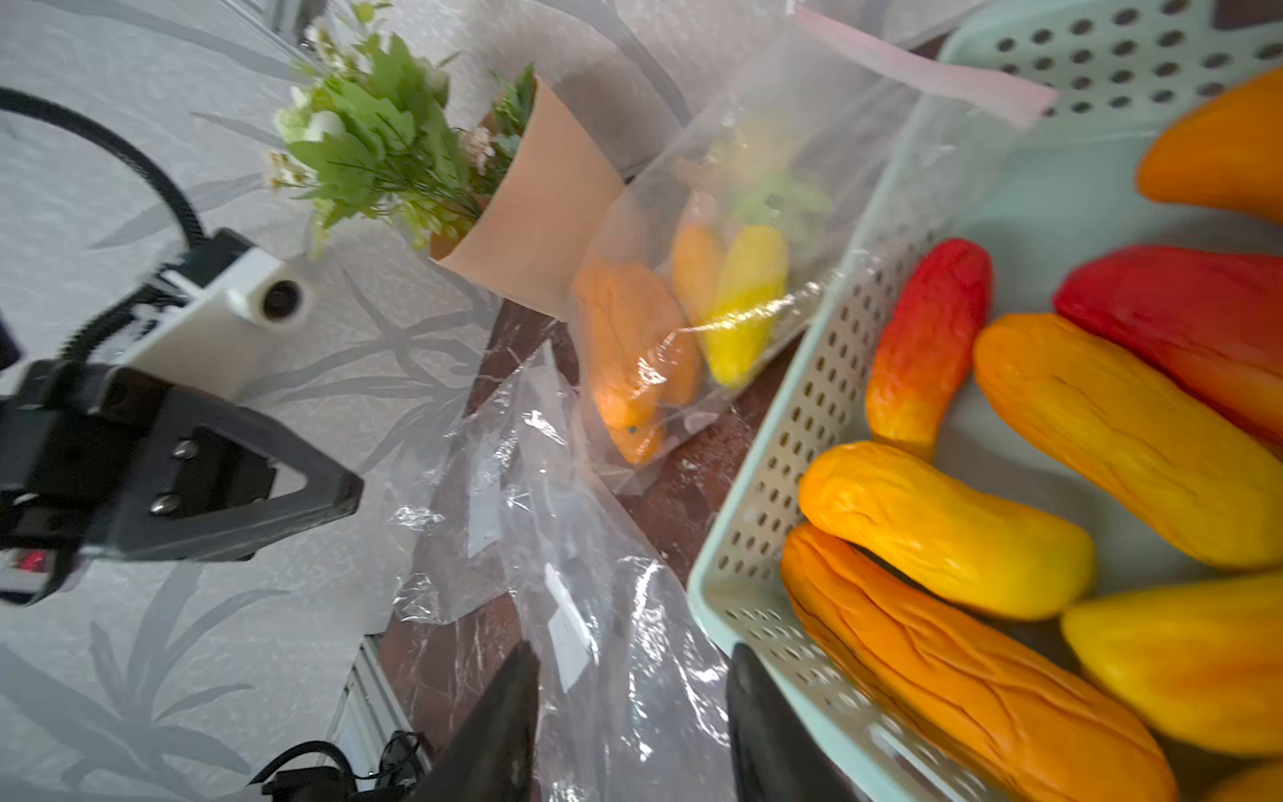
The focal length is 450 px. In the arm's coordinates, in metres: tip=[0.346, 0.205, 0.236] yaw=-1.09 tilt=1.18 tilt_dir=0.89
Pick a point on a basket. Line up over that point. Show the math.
Basket: pixel (1133, 62)
Spot straight below the gripper: (895, 682)
Error right in the picture ~ 0.174 m
Error up in the picture ~ 0.238 m
Picture right, in the arm's axes = (cos(yaw), sin(yaw)) = (cos(-1.09), sin(-1.09)) = (0.462, -0.887)
Picture up, in the arm's axes = (-sin(yaw), cos(yaw)) = (0.887, 0.462)
Move = error right * picture right + error up * picture up = 0.174 * (0.462, -0.887) + 0.238 * (0.887, 0.462) = (0.291, -0.044) m
Goal = tip + move = (0.346, 0.205) + (0.291, -0.044) = (0.637, 0.161) m
Length of the move = sqrt(0.291**2 + (-0.044)**2) = 0.294 m
Lined up before the move (within 0.02 m)? 0.294 >= 0.02, so no
